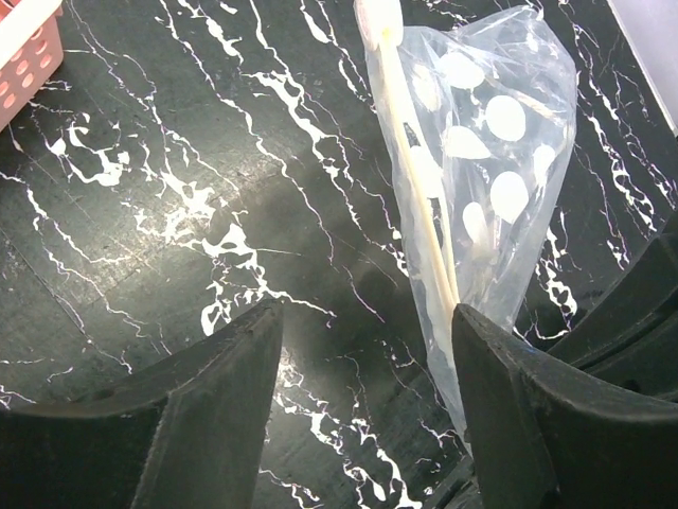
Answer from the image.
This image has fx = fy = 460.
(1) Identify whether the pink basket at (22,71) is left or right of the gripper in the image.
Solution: left
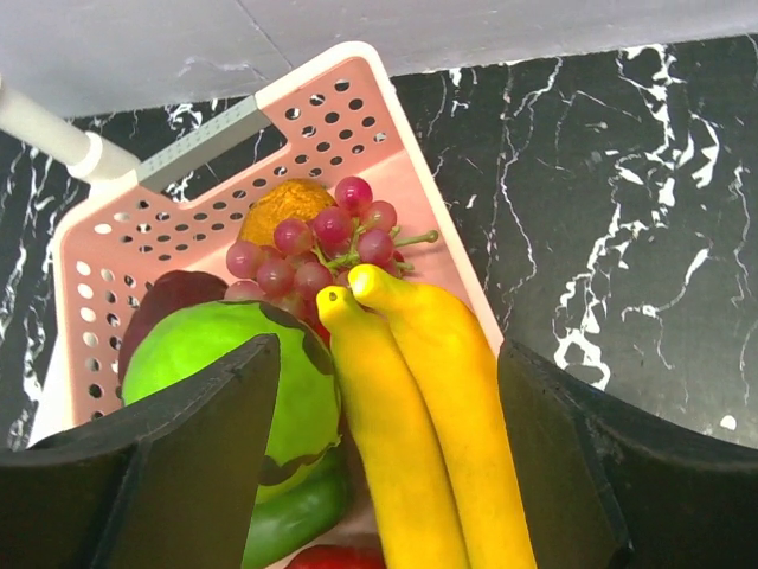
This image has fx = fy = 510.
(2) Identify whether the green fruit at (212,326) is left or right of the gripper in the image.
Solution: left
